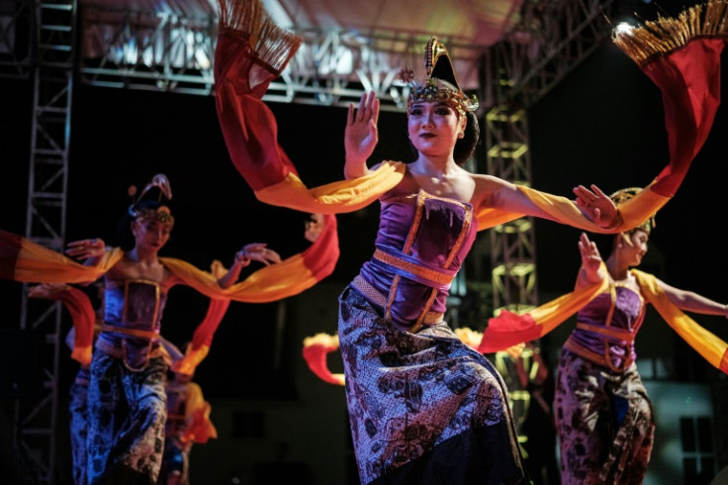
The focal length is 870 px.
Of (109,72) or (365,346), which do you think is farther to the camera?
(109,72)

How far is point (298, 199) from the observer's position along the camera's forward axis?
9.14 feet

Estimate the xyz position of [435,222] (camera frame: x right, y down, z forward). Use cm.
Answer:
(24, -7, 292)

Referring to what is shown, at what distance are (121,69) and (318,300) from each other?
290 cm

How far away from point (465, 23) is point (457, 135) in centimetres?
549

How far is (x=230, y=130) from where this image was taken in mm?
2762

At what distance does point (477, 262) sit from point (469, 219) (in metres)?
6.06

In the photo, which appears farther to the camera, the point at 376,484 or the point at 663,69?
the point at 663,69

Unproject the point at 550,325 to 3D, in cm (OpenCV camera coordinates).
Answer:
(103, 46, 480)

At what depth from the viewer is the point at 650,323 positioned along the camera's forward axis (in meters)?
8.05

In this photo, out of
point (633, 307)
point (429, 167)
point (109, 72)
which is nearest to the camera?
point (429, 167)

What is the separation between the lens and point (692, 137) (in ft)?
11.1

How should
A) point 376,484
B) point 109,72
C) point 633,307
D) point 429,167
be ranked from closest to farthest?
point 376,484, point 429,167, point 633,307, point 109,72

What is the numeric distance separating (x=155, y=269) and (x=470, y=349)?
2884mm

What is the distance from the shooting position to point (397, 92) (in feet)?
27.9

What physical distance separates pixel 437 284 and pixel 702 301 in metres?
2.59

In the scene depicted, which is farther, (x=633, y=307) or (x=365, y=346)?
(x=633, y=307)

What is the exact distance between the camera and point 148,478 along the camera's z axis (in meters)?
4.71

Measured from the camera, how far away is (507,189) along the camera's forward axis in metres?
3.18

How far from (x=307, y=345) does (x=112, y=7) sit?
15.1 feet

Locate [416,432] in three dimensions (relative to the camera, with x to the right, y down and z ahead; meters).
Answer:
(0.16, 0.57, 2.60)

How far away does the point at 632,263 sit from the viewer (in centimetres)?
511

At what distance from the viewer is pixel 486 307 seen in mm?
8695
